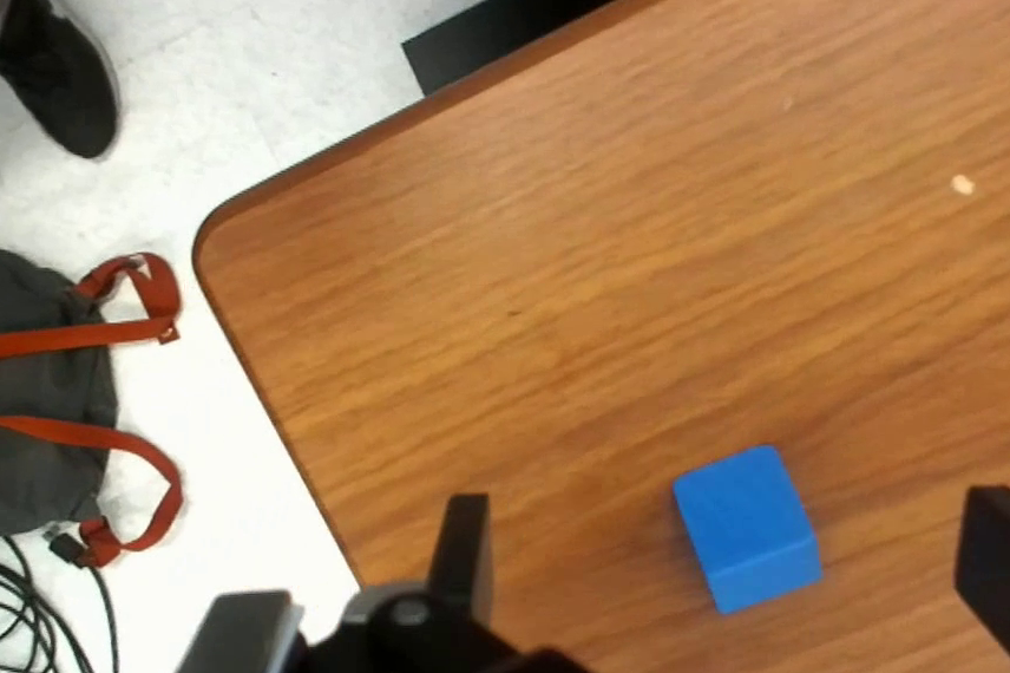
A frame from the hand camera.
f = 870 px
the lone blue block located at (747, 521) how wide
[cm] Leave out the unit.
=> 2.9
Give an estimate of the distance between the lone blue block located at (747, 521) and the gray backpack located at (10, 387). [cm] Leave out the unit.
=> 93.8
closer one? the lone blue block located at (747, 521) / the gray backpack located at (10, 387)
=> lone blue block
